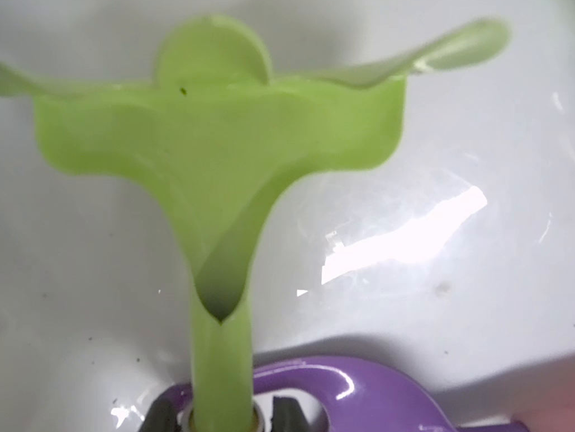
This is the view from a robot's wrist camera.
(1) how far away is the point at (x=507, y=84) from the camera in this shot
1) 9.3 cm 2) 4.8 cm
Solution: 1)
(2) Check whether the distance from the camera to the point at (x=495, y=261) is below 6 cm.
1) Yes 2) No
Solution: 2)
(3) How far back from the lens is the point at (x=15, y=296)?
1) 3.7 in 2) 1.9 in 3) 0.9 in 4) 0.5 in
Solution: 1)
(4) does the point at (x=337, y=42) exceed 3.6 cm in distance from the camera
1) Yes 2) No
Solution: 1)
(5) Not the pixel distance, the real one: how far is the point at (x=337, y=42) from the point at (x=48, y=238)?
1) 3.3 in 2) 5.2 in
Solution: 1)
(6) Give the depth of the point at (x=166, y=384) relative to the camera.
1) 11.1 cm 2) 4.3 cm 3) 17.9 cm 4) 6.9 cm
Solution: 1)
